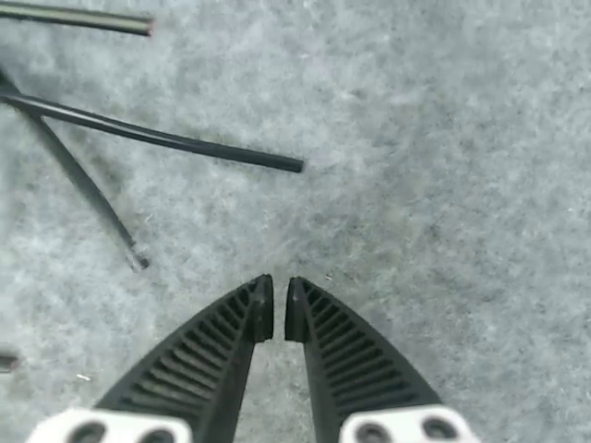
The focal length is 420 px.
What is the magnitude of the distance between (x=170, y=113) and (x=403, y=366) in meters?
0.11

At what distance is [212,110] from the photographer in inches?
5.76

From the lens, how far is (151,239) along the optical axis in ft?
0.47

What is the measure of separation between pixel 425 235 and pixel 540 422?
79 mm

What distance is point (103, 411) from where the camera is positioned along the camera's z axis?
0.08m

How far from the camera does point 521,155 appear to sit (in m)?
0.15

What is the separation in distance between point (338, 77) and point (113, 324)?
117mm

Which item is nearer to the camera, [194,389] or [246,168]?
[194,389]

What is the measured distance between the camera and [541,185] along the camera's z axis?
15.4 cm

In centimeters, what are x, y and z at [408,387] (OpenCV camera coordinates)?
(2.4, 3.4, 8.5)

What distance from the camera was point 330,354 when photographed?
9.7 centimetres

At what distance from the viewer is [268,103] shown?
149 mm

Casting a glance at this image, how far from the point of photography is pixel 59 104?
0.462 ft

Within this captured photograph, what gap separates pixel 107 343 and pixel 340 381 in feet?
0.30

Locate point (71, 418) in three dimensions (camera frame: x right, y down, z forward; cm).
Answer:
(-3.8, 3.4, 7.2)

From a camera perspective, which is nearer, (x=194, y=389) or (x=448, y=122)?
(x=194, y=389)

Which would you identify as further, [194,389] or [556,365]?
[556,365]
